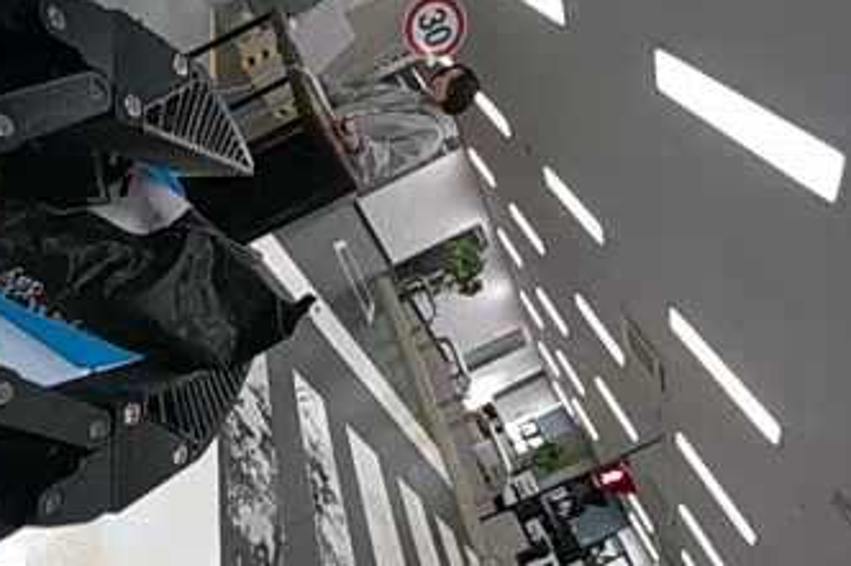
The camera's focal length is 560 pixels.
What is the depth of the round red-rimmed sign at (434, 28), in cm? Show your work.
Real span ≈ 48.7 cm
Endpoints: (403, 28), (465, 28)
Apparent span = 465 - 403 = 62 px
Distance from the camera = focal length × real span / apparent span = 560 × 48.7 / 62 = 439.9 cm
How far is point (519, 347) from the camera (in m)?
9.055
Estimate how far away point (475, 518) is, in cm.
655.6
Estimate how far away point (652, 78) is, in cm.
344.4
